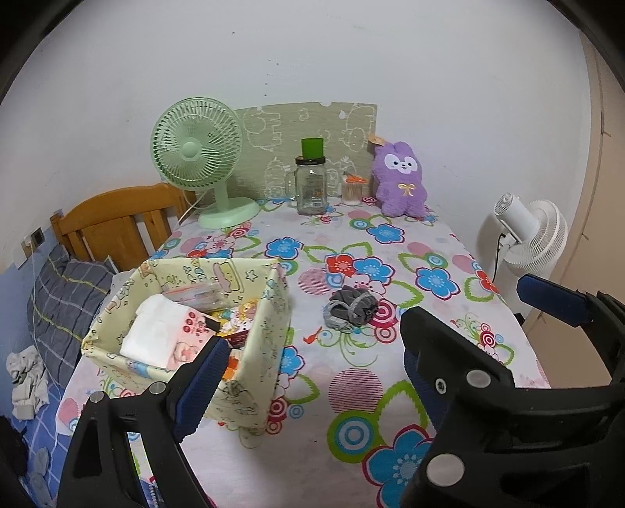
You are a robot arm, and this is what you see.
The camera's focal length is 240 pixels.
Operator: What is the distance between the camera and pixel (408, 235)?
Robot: Approximately 0.49 meters.
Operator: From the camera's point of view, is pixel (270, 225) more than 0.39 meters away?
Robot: yes
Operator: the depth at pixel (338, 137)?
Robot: That's 0.59 meters.
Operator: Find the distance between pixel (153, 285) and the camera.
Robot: Roughly 0.28 meters from the viewpoint.
